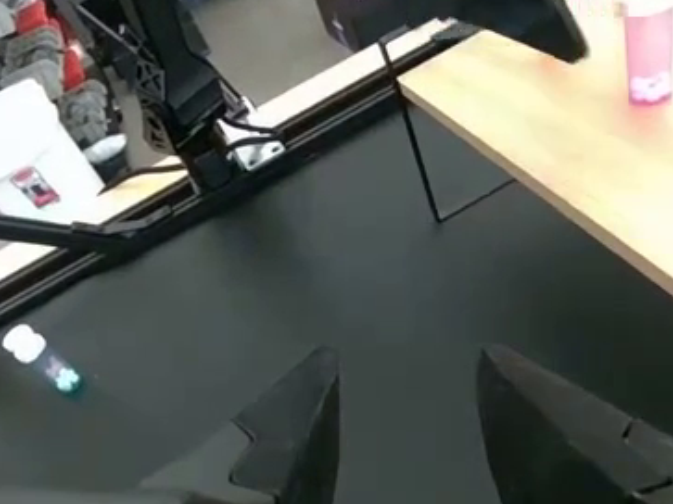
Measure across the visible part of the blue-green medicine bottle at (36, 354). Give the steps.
Actual span: about 7.9 cm
Opposite edges: (11, 329), (74, 392)
Apparent span = sqrt((74 - 11)^2 + (392 - 329)^2) = 89 px
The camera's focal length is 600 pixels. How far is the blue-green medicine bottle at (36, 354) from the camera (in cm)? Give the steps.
Distance = focal length * actual span / apparent span = 600 * 7.9 / 89 = 53.3 cm
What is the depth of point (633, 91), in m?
0.335
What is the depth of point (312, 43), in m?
3.028
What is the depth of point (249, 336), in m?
0.523
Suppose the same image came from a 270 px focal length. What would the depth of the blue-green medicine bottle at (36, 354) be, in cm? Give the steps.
Distance = focal length * actual span / apparent span = 270 * 7.9 / 89 = 24.0 cm
